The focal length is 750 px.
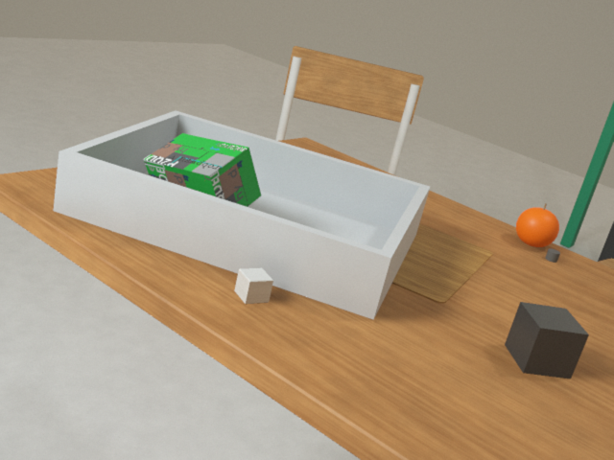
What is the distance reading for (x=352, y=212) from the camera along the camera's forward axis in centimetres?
108.6

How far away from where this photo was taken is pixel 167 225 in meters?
0.849

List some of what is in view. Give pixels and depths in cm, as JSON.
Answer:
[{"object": "cube", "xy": [546, 340], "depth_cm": 76.4}, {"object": "box", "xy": [207, 168], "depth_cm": 87.4}]

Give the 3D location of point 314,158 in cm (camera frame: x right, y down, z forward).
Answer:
(1.0, -10.3, 107.8)

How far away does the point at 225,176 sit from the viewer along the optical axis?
0.880 metres

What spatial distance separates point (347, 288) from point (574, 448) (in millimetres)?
273

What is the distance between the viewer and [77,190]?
0.869 meters

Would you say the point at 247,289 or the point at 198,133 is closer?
the point at 247,289

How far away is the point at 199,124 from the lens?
43.85 inches

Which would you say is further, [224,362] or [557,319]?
[557,319]

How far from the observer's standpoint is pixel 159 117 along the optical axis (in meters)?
1.080

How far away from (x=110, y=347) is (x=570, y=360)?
158.4 centimetres

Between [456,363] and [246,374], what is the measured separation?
0.219 meters

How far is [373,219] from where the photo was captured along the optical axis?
1.080 metres

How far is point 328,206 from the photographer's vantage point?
1094mm

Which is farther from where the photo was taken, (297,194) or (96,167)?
(297,194)

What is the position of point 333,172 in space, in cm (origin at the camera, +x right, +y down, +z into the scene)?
(3.8, -8.4, 107.6)
